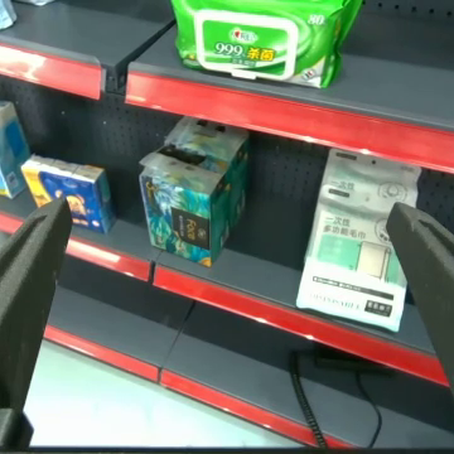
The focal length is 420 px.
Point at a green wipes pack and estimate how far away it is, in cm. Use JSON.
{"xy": [273, 39], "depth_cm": 43.1}
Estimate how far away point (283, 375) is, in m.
0.98
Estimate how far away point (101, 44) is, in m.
0.53
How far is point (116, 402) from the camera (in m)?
1.00
